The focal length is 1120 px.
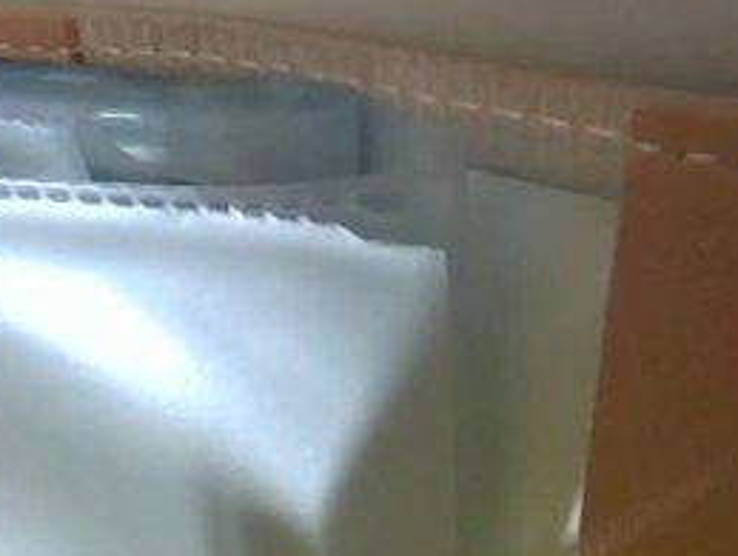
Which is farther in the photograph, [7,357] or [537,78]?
[7,357]

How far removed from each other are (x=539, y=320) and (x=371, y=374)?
1.2cm

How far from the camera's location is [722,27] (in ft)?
0.210

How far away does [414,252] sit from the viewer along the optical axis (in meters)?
0.072

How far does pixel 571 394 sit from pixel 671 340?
0.011 metres

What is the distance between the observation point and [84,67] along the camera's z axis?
8.3 centimetres

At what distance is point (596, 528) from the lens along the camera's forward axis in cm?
7.1

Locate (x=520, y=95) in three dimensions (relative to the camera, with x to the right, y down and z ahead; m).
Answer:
(0.009, -0.011, 0.070)

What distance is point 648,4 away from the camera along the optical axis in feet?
0.215

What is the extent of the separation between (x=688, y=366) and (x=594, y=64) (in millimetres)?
19

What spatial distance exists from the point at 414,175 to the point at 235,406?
0.074ft

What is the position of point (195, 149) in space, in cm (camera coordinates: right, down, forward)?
(-1.2, -0.9, 7.6)

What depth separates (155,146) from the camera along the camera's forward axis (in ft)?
0.252

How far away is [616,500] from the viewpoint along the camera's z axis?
0.229 ft

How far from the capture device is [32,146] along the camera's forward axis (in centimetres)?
8.1

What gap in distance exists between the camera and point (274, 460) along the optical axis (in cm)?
8.3

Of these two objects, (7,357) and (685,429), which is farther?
(7,357)

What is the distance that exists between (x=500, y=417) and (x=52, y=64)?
4.3 centimetres

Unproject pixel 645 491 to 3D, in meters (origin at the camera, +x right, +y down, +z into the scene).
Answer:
(0.017, 0.013, 0.069)
